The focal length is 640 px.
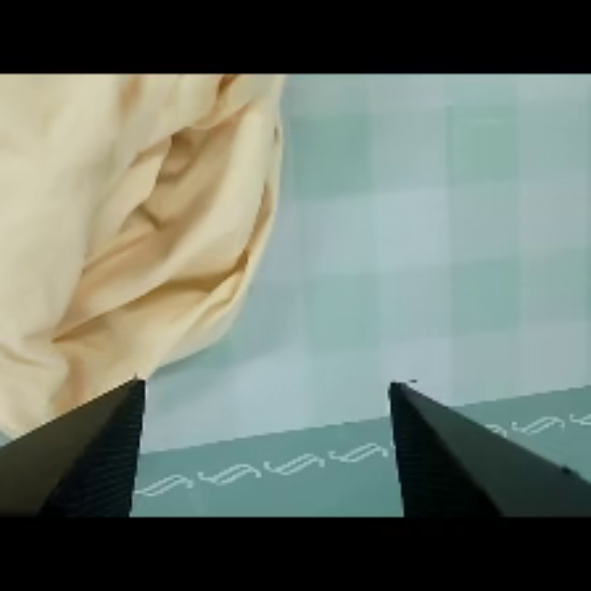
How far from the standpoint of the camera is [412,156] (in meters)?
0.309

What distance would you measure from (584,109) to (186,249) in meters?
0.217

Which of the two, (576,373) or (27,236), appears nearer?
(27,236)

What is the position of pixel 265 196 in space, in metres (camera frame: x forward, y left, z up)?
(0.279, 0.004, 0.048)

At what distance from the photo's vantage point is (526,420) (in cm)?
34.7

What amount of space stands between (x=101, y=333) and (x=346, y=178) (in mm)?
136

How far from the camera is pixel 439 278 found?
323 millimetres

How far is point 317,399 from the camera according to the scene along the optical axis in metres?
0.323

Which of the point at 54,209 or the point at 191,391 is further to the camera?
the point at 191,391

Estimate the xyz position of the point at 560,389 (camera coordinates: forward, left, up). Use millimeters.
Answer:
(348, -157, -46)

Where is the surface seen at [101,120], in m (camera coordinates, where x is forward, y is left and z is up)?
(0.205, 0.056, 0.060)

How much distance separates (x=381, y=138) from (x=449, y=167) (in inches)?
1.51

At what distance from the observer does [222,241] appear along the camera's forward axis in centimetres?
25.6

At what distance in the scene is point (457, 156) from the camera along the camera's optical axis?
0.313 metres

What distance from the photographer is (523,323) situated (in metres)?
0.336

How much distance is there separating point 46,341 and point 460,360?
0.678 feet

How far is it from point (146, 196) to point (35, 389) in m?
0.088

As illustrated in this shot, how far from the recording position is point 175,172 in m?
0.259

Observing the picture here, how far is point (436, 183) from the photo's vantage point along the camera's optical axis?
12.34 inches

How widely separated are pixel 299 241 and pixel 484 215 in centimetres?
9.6

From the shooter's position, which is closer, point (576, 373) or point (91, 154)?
point (91, 154)
